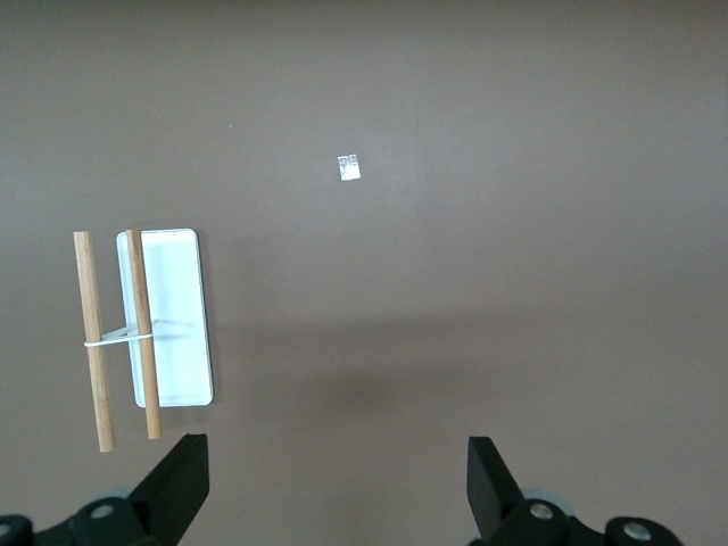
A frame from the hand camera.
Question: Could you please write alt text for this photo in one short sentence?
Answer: Two wooden sticks joined by a white band lie by a white rectangular object on a plain grayish-brown surface, with black gripper fingers at the bottom edge.

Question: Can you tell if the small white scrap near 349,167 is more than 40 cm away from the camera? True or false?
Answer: true

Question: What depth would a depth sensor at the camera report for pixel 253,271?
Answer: 58.8 cm

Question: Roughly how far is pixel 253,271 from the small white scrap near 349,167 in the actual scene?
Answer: 18.7 cm

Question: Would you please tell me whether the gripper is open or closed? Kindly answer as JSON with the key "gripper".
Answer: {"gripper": "open"}

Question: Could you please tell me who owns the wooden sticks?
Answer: I can't tell from the photo who owns the wooden sticks.

